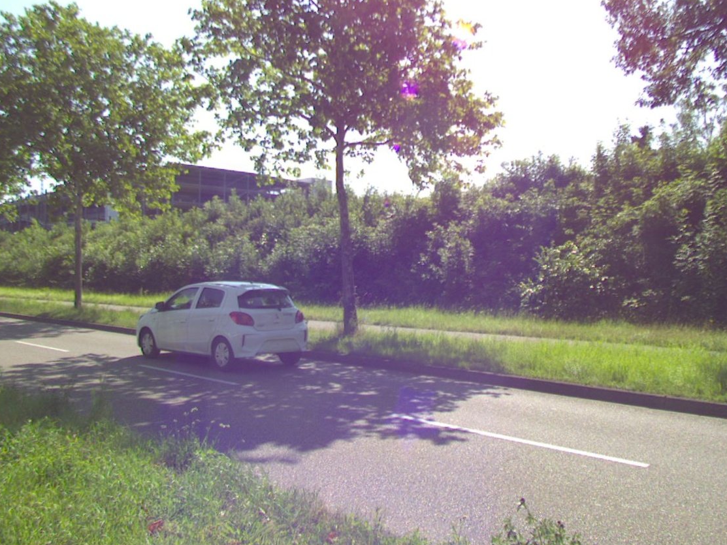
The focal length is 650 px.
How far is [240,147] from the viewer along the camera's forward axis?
17.8 metres

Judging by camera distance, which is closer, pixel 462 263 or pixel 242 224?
pixel 462 263

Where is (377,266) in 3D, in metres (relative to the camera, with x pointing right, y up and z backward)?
(0.63, 0.27, -28.94)

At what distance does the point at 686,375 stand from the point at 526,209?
731 inches

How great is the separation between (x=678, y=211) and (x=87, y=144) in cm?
2049

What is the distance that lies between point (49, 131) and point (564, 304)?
59.8 ft

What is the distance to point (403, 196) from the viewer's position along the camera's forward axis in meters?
34.2

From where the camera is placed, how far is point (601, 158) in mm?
28789

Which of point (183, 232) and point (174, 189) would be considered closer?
point (174, 189)

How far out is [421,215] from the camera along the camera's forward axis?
30.8 m

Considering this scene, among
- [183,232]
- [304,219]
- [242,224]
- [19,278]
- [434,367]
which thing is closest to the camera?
[434,367]

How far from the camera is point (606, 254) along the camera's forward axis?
23.2 m

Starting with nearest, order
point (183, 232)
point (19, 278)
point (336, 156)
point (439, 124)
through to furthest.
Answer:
point (439, 124)
point (336, 156)
point (183, 232)
point (19, 278)

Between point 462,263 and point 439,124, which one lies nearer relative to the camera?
point 439,124

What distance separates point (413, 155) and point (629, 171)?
48.0 feet

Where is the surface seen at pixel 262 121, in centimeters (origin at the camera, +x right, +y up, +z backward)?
(-258, 376, -1656)

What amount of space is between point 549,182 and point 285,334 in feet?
75.1

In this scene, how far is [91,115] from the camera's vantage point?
23795 millimetres

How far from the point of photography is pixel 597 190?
2820 cm

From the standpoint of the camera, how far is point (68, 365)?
1175cm

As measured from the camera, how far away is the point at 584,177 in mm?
30501

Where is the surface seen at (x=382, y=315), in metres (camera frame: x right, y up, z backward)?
(0.71, -1.53, -24.03)

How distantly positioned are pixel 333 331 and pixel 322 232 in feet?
68.7
